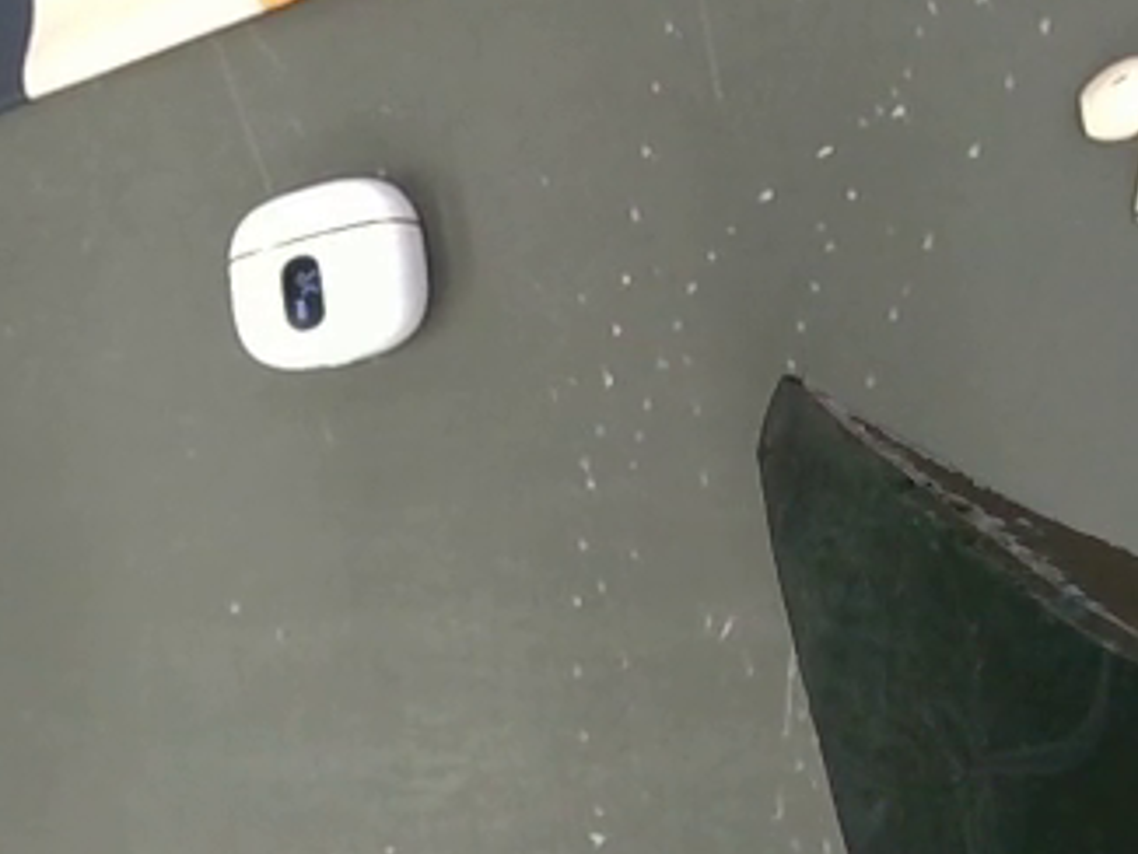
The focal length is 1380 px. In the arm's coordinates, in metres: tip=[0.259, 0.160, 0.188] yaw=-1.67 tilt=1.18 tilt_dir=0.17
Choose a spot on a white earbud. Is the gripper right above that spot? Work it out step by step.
White earbud: at (1132, 99)
Where the gripper would land: (801, 481)
Error right in the picture ~ 0.071 m
Error up in the picture ~ 0.069 m
Picture right, in the arm's axes = (cos(yaw), sin(yaw)) = (cos(-1.67), sin(-1.67)) = (-0.099, -0.995)
Picture up, in the arm's axes = (-sin(yaw), cos(yaw)) = (0.995, -0.099)
Move = error right * picture right + error up * picture up = 0.071 * (-0.099, -0.995) + 0.069 * (0.995, -0.099) = (0.062, -0.077) m
Target = tip + move = (0.259, 0.160) + (0.062, -0.077) = (0.321, 0.083) m
Distance to move = sqrt(0.062**2 + (-0.077)**2) = 0.099 m
Lined up (within 0.02 m)? 0.099 >= 0.02, so no
